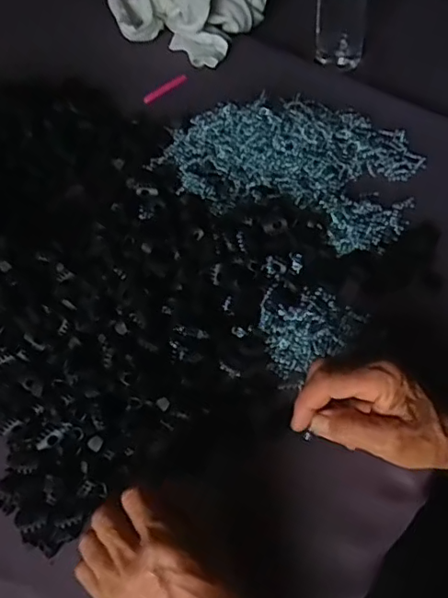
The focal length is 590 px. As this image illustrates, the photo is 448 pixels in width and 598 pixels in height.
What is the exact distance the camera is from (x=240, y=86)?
705mm

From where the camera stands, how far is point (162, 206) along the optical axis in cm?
54.6

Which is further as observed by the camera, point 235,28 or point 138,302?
point 235,28

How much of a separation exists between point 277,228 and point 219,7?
385 millimetres

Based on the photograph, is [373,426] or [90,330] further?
[90,330]

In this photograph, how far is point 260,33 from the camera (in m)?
0.762

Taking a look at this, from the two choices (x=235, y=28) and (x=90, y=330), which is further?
(x=235, y=28)

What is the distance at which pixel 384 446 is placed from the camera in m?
0.368

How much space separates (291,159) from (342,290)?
0.163 meters

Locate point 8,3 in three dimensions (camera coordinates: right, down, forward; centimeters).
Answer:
(-37.0, -50.9, 101.8)

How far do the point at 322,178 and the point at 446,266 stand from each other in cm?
14.7

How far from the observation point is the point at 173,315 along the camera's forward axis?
1.580 ft

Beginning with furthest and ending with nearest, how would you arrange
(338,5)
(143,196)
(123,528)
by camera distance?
(338,5)
(143,196)
(123,528)

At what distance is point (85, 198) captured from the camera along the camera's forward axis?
0.594m

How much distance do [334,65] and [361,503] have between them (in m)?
0.560

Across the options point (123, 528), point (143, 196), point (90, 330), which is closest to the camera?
point (123, 528)

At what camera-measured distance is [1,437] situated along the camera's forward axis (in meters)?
0.454

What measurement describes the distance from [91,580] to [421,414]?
225mm

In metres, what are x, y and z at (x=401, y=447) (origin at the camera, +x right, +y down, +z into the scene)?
(0.112, 0.094, 0.366)

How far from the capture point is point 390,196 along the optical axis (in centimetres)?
58.2

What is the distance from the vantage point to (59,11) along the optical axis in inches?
36.65

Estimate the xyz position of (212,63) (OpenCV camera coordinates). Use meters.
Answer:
(-0.014, -0.293, 0.726)

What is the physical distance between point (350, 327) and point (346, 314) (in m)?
0.016
